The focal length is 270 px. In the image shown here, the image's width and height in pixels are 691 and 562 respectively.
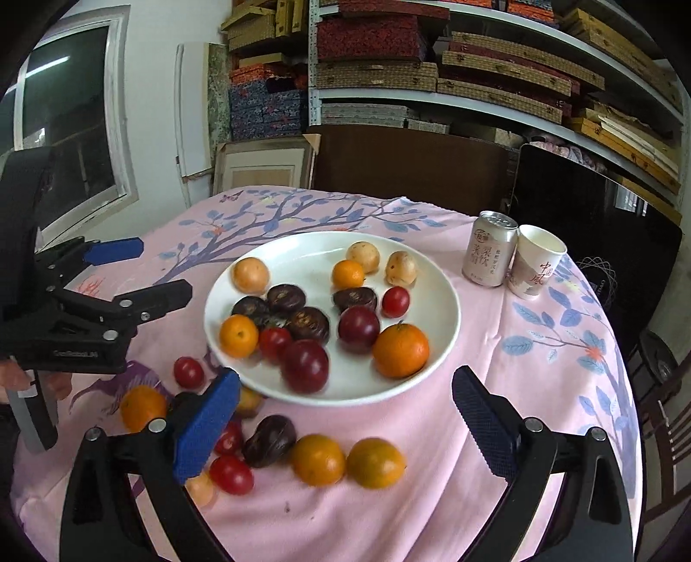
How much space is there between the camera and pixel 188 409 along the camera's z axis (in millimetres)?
74

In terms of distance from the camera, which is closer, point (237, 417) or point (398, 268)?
point (237, 417)

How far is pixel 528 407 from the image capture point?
181 mm

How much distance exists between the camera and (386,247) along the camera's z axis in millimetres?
346

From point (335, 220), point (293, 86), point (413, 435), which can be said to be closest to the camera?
point (413, 435)

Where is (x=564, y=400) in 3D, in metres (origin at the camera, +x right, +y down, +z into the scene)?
(0.204, 0.099, 0.173)

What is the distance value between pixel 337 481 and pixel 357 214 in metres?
0.44

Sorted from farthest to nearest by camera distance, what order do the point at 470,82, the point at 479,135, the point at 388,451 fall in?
the point at 479,135 → the point at 470,82 → the point at 388,451

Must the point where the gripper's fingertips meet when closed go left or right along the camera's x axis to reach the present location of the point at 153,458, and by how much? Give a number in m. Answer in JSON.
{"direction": "left", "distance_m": 0.056}

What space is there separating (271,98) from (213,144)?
17.41 inches

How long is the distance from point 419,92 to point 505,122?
396mm

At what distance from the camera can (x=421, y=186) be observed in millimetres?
1021

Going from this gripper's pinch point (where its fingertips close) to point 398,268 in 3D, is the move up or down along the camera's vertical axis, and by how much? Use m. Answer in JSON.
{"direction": "up", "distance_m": 0.066}

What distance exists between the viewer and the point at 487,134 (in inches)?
33.43

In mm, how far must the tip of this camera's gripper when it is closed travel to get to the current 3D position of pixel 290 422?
73

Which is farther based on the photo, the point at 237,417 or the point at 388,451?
the point at 237,417

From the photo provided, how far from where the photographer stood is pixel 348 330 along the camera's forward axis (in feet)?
0.73

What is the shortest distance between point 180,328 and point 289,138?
45.20 inches

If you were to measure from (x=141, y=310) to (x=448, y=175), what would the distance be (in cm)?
110.5

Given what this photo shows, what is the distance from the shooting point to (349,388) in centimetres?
20.5

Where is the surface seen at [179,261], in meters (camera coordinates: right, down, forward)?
(-0.275, -0.054, 0.372)

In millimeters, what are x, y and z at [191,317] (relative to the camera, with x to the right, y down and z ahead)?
(-183, 27, 273)

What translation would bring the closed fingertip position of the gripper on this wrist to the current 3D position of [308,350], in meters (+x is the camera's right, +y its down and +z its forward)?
(-0.029, 0.004, 0.061)

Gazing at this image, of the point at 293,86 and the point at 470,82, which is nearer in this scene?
the point at 470,82

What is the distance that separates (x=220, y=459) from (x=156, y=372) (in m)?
0.14

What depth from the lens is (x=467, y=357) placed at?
0.24 meters

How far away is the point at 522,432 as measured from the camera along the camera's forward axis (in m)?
0.06
